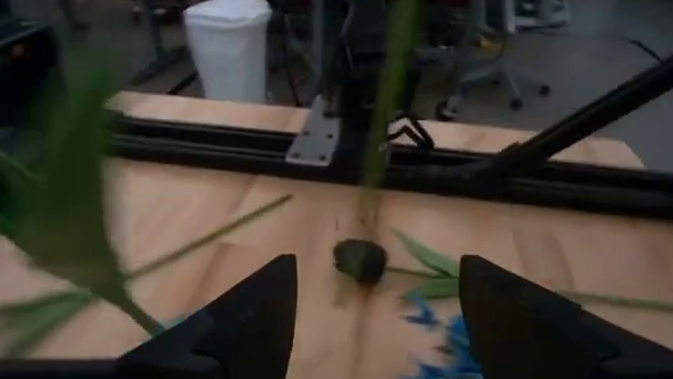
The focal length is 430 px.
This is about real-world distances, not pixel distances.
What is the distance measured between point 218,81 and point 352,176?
181.8 cm

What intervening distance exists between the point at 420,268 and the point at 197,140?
0.318 meters

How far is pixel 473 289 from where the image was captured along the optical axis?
0.097 metres

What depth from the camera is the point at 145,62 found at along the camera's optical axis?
2.842 m

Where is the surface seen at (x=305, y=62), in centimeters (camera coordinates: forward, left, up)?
(293.5, 20.9, 85.9)

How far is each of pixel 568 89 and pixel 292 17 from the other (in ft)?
6.052

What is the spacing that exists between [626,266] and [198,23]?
6.537 feet

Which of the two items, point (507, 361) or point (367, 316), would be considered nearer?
point (507, 361)

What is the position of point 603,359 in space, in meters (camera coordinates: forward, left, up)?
(0.057, -0.037, -0.024)

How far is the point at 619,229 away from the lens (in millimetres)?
424

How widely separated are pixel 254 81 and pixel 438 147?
183.0 centimetres

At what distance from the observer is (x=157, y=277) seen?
1.187ft

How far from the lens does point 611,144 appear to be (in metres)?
0.551

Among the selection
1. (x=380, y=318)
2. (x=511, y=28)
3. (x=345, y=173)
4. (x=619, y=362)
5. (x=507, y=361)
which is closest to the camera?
(x=619, y=362)

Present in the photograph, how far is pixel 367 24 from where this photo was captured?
1.311ft

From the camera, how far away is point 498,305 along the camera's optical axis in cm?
8.4

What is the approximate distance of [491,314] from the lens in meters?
0.087

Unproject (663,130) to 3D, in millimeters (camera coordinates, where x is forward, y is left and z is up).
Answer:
(2415, -1887, 344)

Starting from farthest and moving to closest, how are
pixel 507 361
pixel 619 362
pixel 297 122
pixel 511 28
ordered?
pixel 511 28
pixel 297 122
pixel 507 361
pixel 619 362

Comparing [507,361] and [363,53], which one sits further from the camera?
[363,53]

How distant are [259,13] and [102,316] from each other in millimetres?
1958

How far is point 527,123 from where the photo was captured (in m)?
2.301

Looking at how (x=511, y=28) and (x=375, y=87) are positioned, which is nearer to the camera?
(x=375, y=87)
